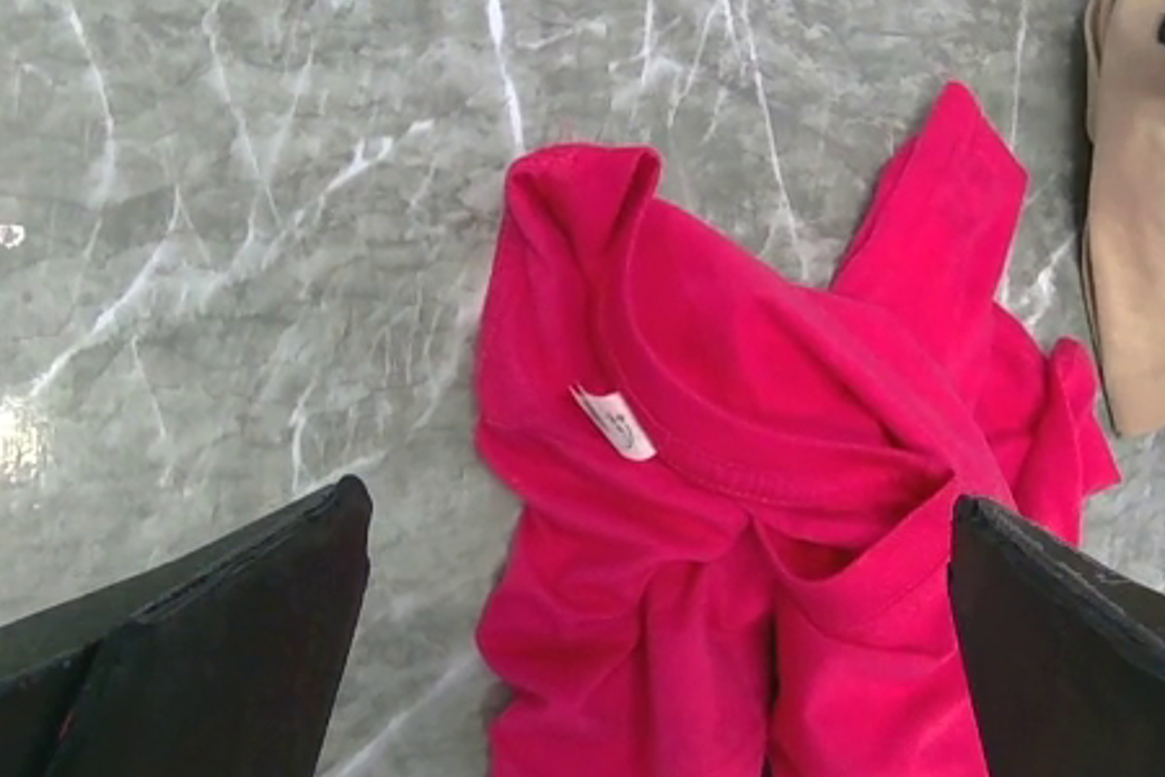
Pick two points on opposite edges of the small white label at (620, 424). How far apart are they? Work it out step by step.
True span ≈ 2.7 cm
Opposite edges: (594, 394), (649, 459)
Span in pixels = √((649 - 594)² + (459 - 394)²) = 85 px
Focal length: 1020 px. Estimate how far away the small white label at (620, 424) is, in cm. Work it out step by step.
Distance from the camera = focal length × true span / span in pixels = 1020 × 2.7 / 85 = 32.4 cm
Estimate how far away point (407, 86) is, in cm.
32.4
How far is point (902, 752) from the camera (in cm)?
31.6
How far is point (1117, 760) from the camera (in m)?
0.089
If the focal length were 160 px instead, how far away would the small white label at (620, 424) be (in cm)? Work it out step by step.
Distance from the camera = focal length × true span / span in pixels = 160 × 2.7 / 85 = 5.1 cm
